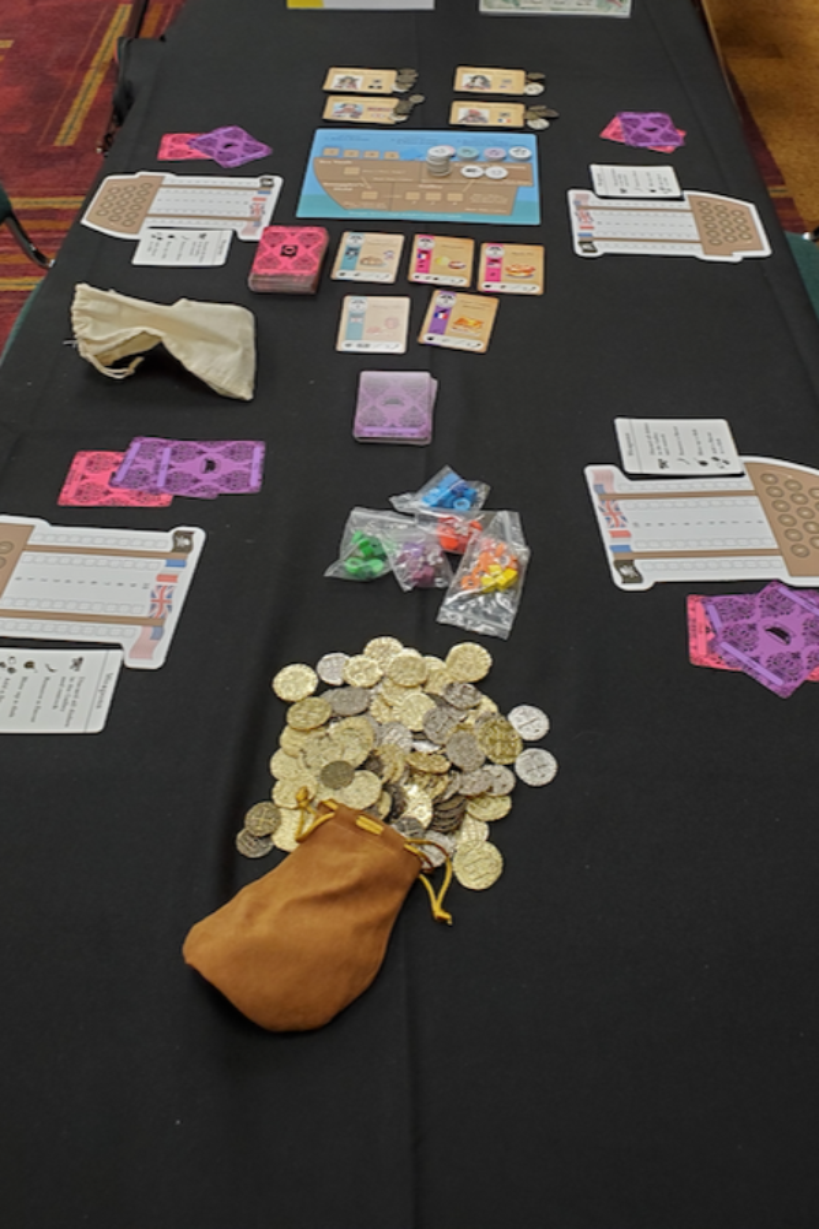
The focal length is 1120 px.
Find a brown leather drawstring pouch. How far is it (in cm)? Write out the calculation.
Pixel: (313, 922)
Edge pixels: (225, 996), (406, 837)
Size in the image = √((406 − 225)² + (996 − 837)²) = 241 px
True size ≈ 14.3 cm
Depth = focal length × true size / size in the image = 1120 × 14.3 / 241 = 66.5 cm
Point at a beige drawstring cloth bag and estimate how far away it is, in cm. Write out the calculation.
Pixel: (172, 328)
Edge pixels: (71, 317), (254, 355)
Size in the image = √((254 − 71)² + (355 − 317)²) = 187 px
True size ≈ 16.1 cm
Depth = focal length × true size / size in the image = 1120 × 16.1 / 187 = 96.4 cm
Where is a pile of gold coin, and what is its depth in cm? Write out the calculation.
Pixel: (403, 751)
Edge pixels: (280, 743), (556, 765)
Size in the image = √((556 − 280)² + (765 − 743)²) = 277 px
True size ≈ 18.5 cm
Depth = focal length × true size / size in the image = 1120 × 18.5 / 277 = 74.8 cm
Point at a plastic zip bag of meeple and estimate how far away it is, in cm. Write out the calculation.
Pixel: (489, 579)
Edge pixels: (471, 631), (513, 512)
Size in the image = √((513 − 471)² + (631 − 512)²) = 126 px
True size ≈ 9.3 cm
Depth = focal length × true size / size in the image = 1120 × 9.3 / 126 = 82.7 cm
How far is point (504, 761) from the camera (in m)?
0.742
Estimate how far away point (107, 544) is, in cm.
85.1
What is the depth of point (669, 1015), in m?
0.658
